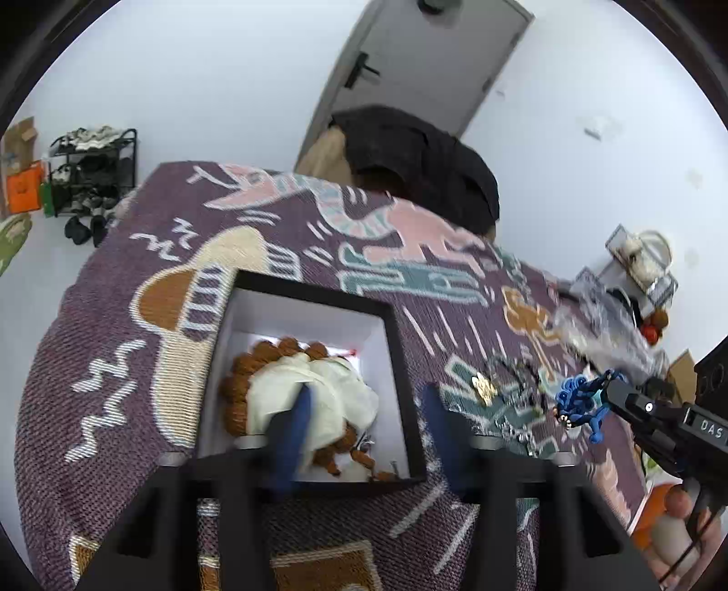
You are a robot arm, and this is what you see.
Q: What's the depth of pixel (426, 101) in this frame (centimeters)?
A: 123 cm.
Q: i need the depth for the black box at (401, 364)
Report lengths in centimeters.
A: 16 cm.
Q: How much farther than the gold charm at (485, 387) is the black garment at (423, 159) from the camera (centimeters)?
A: 31 cm.
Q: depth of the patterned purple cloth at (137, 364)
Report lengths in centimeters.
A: 14 cm.
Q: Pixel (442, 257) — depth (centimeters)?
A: 41 cm.
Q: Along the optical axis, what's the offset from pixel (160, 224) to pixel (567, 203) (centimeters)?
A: 63 cm.
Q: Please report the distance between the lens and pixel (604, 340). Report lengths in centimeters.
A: 36 cm.
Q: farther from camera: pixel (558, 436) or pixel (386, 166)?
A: Pixel (386, 166).
